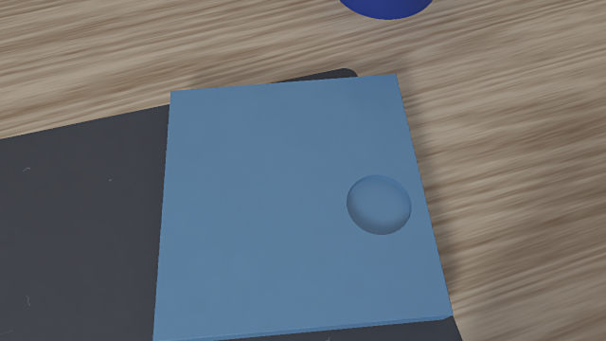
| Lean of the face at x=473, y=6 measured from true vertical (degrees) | 90° |
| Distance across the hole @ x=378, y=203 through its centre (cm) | 3.8 centimetres |
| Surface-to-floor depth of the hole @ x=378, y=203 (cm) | 0.6 centimetres |
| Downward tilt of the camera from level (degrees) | 63° |
